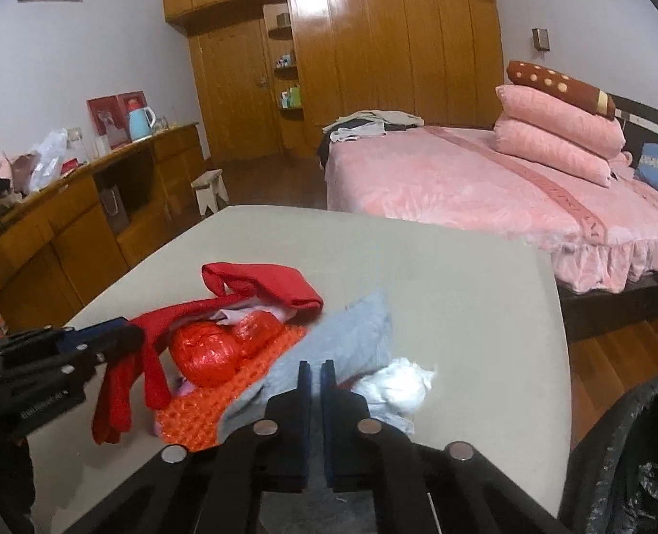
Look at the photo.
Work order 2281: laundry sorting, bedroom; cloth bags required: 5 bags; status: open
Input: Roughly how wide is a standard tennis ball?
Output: A standard tennis ball is about 6.7 centimetres in diameter.
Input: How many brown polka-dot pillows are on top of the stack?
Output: There is one brown polka-dot pillow on top of the stack.
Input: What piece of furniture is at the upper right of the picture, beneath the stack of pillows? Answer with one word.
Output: Bed
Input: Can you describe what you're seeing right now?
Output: I see a bedroom where a pile of red, orange, grey and white cloths and plastic sits on a pale table in front of my gripper, with wooden cabinets and a pink-covered bed behind it.
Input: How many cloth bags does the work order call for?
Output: 5 bags
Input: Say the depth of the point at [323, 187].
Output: Roughly 228.8 centimetres.
